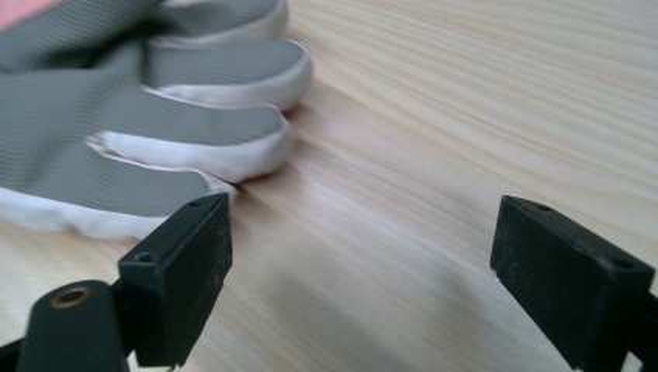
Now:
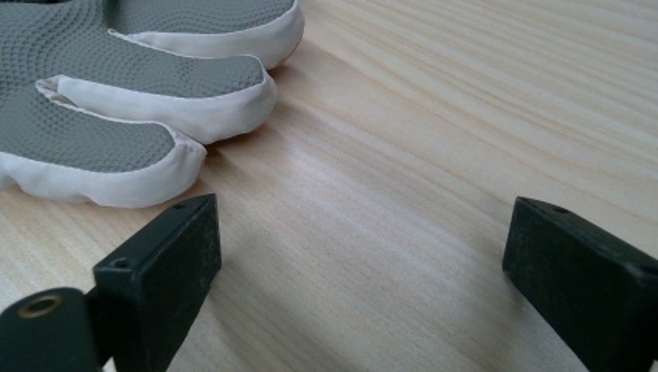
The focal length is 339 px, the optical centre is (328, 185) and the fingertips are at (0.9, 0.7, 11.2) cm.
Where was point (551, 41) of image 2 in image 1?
[536, 66]
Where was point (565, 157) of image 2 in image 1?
[551, 176]
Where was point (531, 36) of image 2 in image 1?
[517, 63]
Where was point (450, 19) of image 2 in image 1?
[443, 50]
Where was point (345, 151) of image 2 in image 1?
[355, 181]
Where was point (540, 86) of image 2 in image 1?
[527, 110]
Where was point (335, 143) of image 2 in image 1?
[346, 174]
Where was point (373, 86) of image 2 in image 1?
[377, 118]
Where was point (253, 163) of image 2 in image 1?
[276, 197]
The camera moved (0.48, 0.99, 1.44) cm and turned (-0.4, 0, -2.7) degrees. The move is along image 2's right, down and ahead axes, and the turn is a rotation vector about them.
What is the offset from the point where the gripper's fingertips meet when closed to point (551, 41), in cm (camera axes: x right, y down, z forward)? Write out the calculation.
Match in image 1: (536, 66)
Lens distortion: small
Without the rotation = (536, 66) rotated by (0.4, 0, 2.7) degrees = (542, 73)
Parallax in y = 73 - 41 = 32 px
Pixels from centre = 73 - 185 = -112 px
Depth = (focal length * move down - pixels from centre * move ahead) / parallax = (339 * 0.99 - (-112) * 1.44) / 32 = (335.61 - (-161.28)) / 32 = 496.89 / 32 = 15.5 cm
Right of the camera ≈ 10.3 cm
Down from the camera ≈ -6.7 cm
From the fingertips = (right, down, depth) - fingertips = (10.3, -6.7, 15.5) - (0.9, 0.7, 11.2) = (9.4, -7.4, 4.3) cm
Between the fingers? no
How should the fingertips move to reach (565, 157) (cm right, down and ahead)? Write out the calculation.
Match in image 1: (551, 176)
Lens distortion: small
Without the rotation = (551, 176) rotated by (0.4, 0, 2.7) degrees = (551, 184)
Parallax in y = 184 - 157 = 27 px
Pixels from centre = 184 - 185 = -1 px
Depth = (focal length * move down - pixels from centre * move ahead) / parallax = (339 * 0.99 - (-1) * 1.44) / 27 = (335.61 - (-1.44)) / 27 = 337.05 / 27 = 12.5 cm
Right of the camera ≈ 8.9 cm
Down from the camera ≈ -1.1 cm
From the fingertips = (right, down, depth) - fingertips = (8.9, -1.1, 12.5) - (0.9, 0.7, 11.2) = (8.0, -1.8, 1.3) cm
Between the fingers? no
